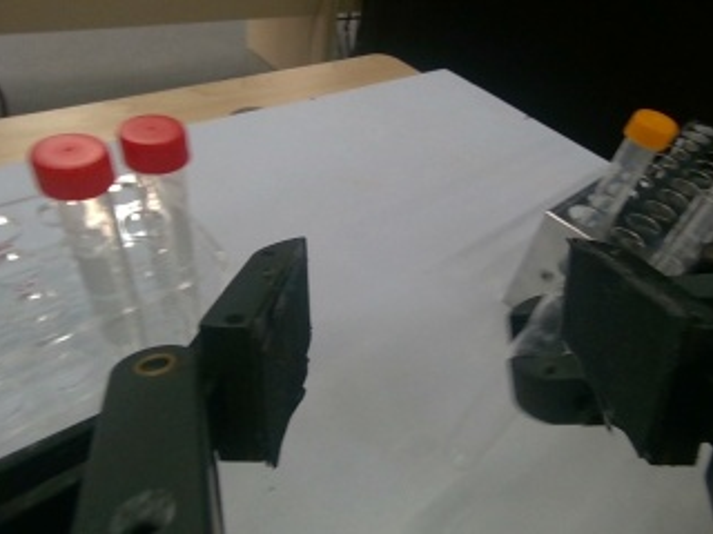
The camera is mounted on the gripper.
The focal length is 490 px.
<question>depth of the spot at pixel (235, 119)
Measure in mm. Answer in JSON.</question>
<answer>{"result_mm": 422}</answer>
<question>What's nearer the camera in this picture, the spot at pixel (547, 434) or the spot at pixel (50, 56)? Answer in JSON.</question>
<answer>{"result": "spot at pixel (547, 434)"}</answer>
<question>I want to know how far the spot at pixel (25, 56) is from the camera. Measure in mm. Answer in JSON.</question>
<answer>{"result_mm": 1901}</answer>
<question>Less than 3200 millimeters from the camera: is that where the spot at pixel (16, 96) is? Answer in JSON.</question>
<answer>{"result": true}</answer>
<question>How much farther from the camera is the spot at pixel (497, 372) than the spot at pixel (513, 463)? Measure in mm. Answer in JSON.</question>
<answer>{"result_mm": 38}</answer>
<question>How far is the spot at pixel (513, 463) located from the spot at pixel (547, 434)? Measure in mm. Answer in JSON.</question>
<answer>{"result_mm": 27}</answer>
